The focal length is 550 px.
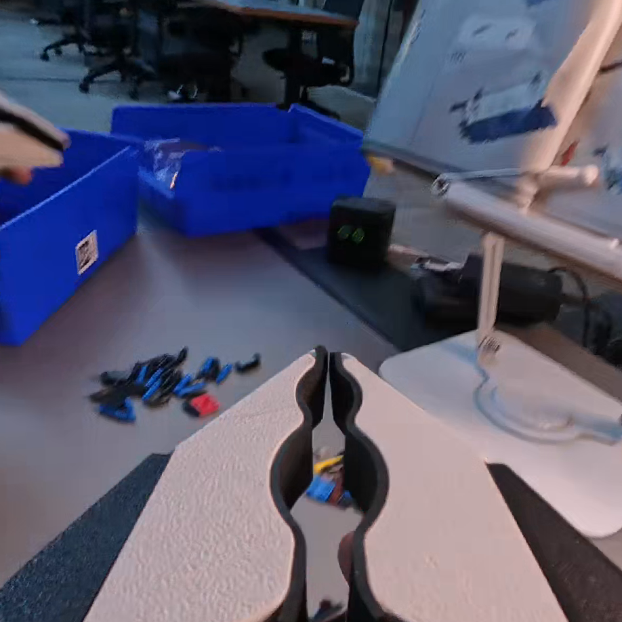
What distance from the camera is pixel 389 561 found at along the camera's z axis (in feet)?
0.232

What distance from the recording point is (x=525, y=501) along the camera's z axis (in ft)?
0.266

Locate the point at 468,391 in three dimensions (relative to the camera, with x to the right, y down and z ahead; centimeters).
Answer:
(13.5, 7.6, 45.2)

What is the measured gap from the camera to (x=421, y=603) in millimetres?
64

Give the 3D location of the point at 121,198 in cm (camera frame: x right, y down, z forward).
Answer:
(-19.8, -10.5, 61.9)

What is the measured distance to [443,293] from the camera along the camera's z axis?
572 mm

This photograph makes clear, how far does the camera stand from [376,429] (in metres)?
0.101

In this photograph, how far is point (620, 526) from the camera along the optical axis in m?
0.330

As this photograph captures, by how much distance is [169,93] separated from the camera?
4587mm

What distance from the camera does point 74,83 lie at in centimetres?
480.9

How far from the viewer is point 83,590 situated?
67 mm
